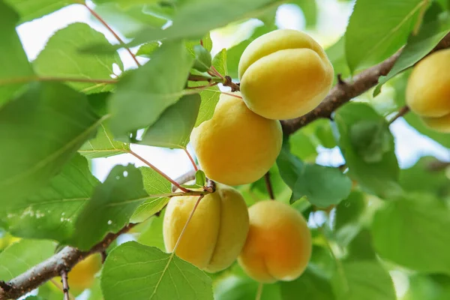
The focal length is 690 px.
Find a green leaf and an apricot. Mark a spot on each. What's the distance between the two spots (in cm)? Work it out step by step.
Green leaf: at (149, 89), depth ≈ 30.8 cm
Apricot: at (284, 74), depth ≈ 36.3 cm
Offset in the image plane ≈ 6.6 cm
Depth offset = 36.3 − 30.8 = 5.5 cm
Distance = √(offset in the image plane² + depth offset²) = √(6.6² + 5.5²) = 8.6 cm
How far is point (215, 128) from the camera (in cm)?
39.3
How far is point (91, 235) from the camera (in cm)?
36.2
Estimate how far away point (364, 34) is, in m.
0.418
